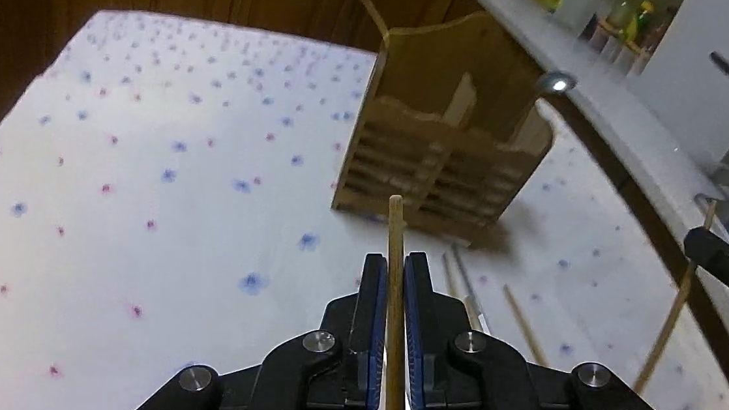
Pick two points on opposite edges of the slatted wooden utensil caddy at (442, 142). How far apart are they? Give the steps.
Physical span: about 18.4 cm
Edges: (427, 231), (464, 17)
Apparent span = sqrt((464 - 427)^2 + (231 - 17)^2) = 217 px
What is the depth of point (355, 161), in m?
0.31
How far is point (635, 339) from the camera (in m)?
0.33
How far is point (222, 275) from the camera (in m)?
0.26
